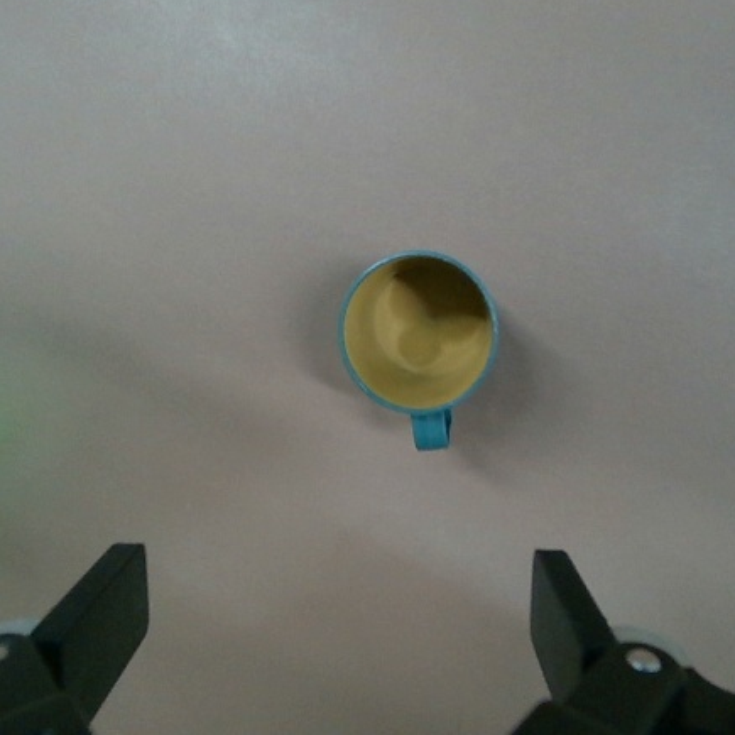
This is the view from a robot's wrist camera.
gripper tip distance to the cup: 27.6cm.
